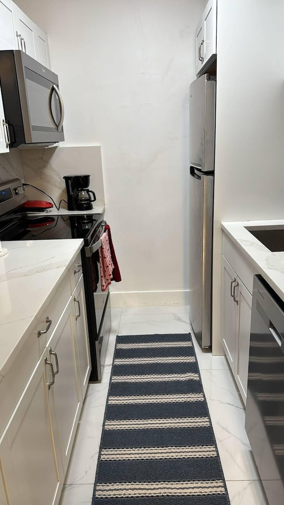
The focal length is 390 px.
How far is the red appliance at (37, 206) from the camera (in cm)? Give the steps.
Opposite edges: (22, 205), (53, 205)
Actual span ≈ 22.0 cm
Span in pixels = 53 − 22 = 31 px
Distance = focal length × actual span / span in pixels = 390 × 22.0 / 31 = 276.8 cm
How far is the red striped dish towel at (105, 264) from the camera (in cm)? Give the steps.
Opposite edges: (104, 232), (108, 288)
Actual span ≈ 35.5 cm
Span in pixels = √((108 − 104)² + (288 − 232)²) = 56 px
Distance = focal length × actual span / span in pixels = 390 × 35.5 / 56 = 247.2 cm
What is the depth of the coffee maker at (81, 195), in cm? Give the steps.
Opposite edges: (80, 175), (80, 210)
Actual span ≈ 26.2 cm
Span in pixels = 210 − 175 = 35 px
Distance = focal length × actual span / span in pixels = 390 × 26.2 / 35 = 291.9 cm
